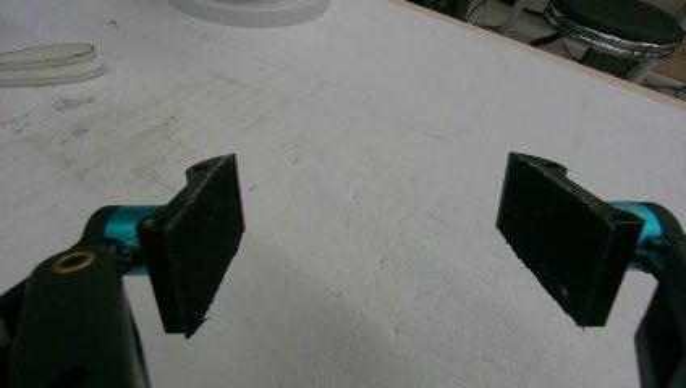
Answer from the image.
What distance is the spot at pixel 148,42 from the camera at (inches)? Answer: Approximately 11.0 inches.
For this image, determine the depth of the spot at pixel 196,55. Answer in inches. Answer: Approximately 10.8 inches.
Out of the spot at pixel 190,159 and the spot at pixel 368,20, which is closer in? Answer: The spot at pixel 190,159.
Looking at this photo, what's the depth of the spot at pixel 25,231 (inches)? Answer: Approximately 6.2 inches.
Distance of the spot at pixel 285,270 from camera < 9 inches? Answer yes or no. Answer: Yes.
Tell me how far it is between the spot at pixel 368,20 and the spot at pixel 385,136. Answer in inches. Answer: Approximately 7.5 inches.
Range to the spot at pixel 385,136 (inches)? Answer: Approximately 9.2 inches.
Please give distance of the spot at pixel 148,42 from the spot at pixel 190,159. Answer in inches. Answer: Approximately 5.8 inches.
